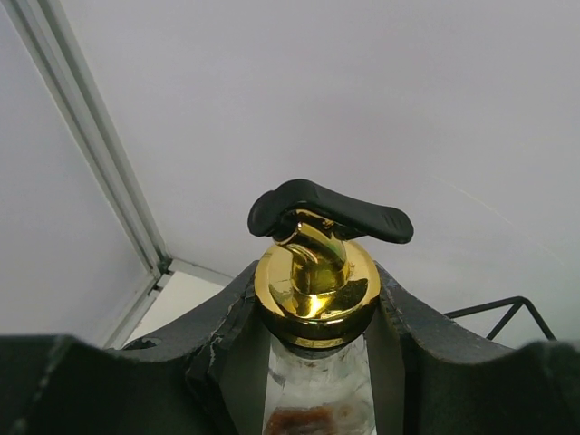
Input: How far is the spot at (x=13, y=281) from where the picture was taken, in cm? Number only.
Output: 42.8
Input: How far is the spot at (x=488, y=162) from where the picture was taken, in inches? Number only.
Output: 12.0
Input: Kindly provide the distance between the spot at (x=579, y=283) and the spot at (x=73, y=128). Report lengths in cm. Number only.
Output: 53.4
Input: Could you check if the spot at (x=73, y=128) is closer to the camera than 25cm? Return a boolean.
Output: False
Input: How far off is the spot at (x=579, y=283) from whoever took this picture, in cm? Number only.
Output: 34.6
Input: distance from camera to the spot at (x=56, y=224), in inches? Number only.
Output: 18.1
